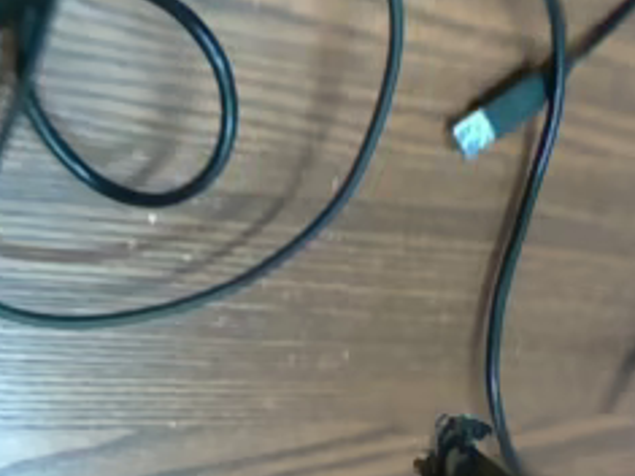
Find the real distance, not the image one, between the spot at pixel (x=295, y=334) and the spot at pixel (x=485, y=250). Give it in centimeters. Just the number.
8.0
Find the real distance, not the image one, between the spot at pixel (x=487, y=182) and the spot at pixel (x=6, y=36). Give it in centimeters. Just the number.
18.2
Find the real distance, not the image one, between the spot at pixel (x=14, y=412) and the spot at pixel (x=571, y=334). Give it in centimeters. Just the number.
22.8
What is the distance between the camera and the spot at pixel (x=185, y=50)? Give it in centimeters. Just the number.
26.0
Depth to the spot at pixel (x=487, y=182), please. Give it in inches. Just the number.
13.1
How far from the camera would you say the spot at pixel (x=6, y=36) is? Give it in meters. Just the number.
0.234
